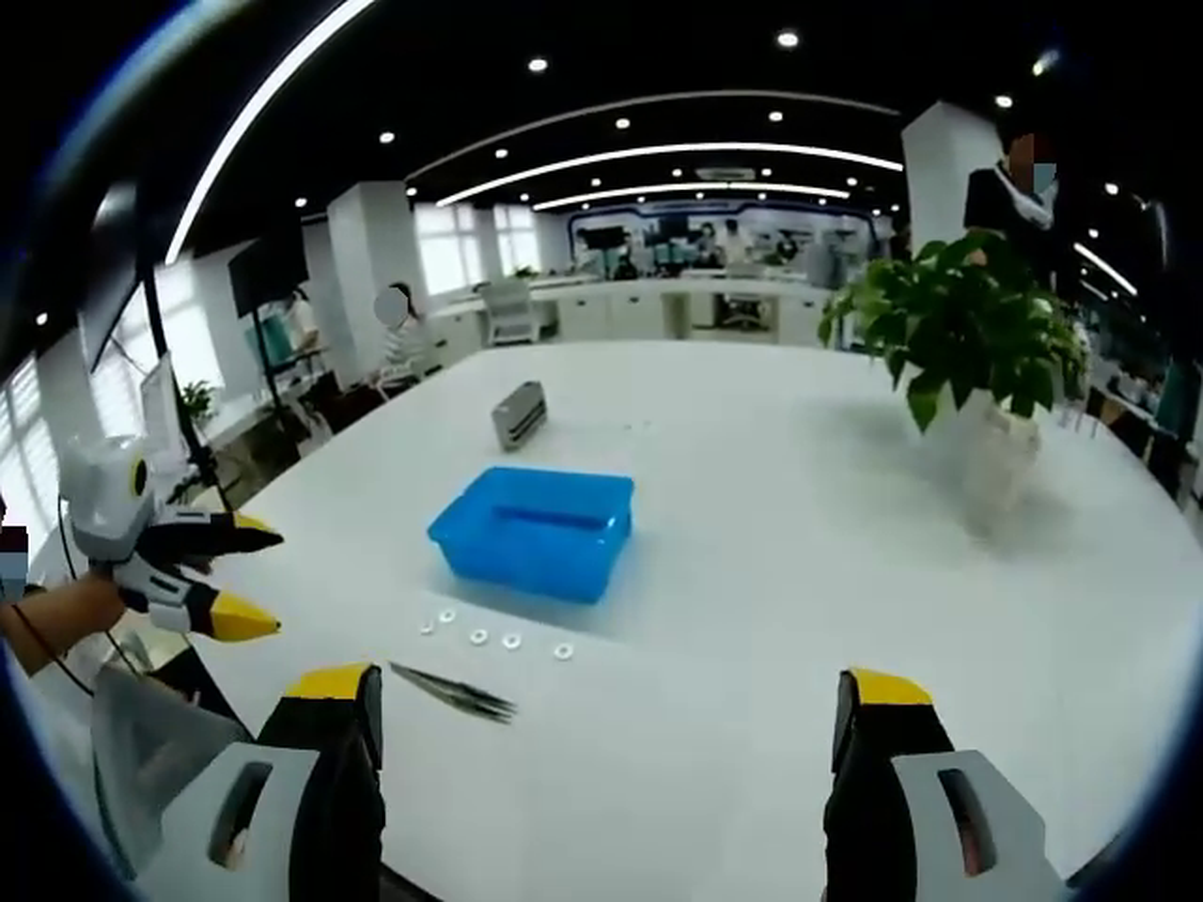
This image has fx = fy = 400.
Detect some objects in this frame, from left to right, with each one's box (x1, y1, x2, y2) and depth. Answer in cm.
- metal tweezers: [389, 661, 517, 725]; 24.8 cm
- blue plastic basket: [429, 468, 633, 603]; 39.6 cm
- office chair: [481, 278, 539, 348]; 290.1 cm
- gray stapler: [492, 381, 547, 451]; 57.6 cm
- black monitor: [583, 227, 628, 250]; 487.5 cm
- black monitor: [660, 214, 690, 239]; 469.9 cm
- office chair: [720, 261, 767, 329]; 456.8 cm

